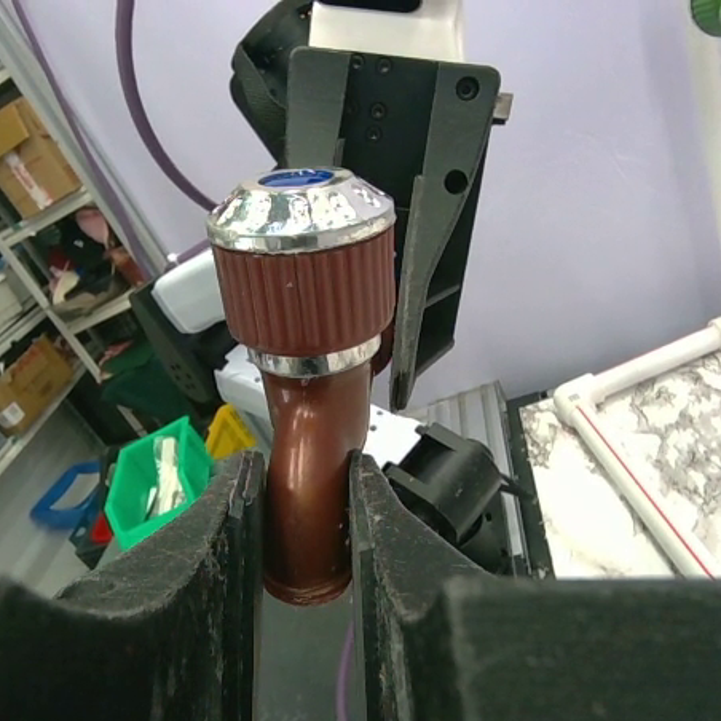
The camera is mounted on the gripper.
The along-axis distance from the fingertips to the brown faucet seen at (302, 238) works out to 0.011 metres.
